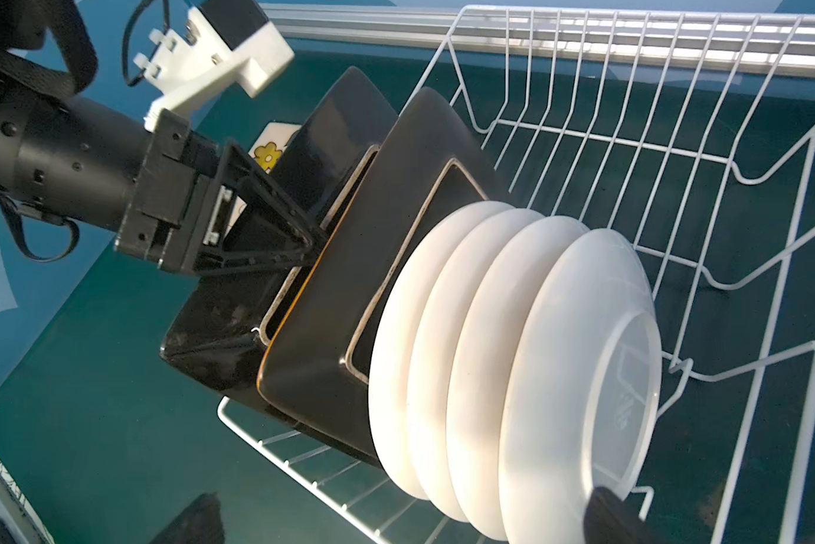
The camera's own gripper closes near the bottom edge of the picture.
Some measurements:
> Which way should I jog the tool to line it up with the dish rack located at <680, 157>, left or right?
Right, judging by the image.
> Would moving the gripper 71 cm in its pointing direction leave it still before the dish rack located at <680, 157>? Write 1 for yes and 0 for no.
0
